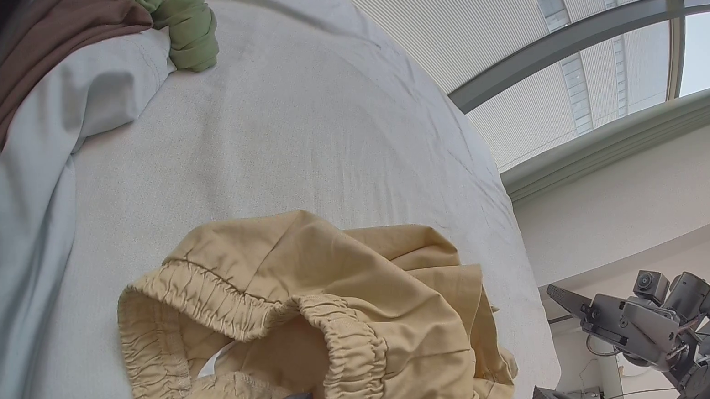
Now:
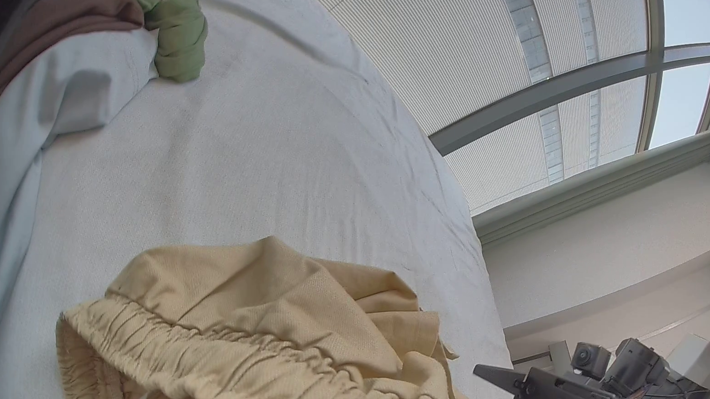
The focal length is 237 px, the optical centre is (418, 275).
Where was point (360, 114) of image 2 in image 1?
[377, 79]
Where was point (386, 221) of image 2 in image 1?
[417, 181]
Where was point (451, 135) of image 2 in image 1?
[470, 92]
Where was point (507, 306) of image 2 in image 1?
[540, 264]
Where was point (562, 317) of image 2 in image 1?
[597, 274]
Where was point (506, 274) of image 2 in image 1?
[537, 232]
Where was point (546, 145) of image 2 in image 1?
[571, 95]
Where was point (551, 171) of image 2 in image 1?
[579, 123]
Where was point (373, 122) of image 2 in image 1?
[391, 85]
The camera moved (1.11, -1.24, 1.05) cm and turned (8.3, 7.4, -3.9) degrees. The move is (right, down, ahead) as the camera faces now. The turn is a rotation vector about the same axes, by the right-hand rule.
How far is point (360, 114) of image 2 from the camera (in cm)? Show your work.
Match in image 1: (377, 79)
Lens distortion: too large to triangulate
Depth: about 46.6 cm
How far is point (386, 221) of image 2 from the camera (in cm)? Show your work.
Match in image 1: (417, 181)
Lens distortion: small
Without the rotation = (417, 181) rotated by (-8.3, -7.4, 3.9) degrees = (392, 217)
Shift in x = 392 - 386 = 6 px, too small to triangulate
Depth: about 41.8 cm
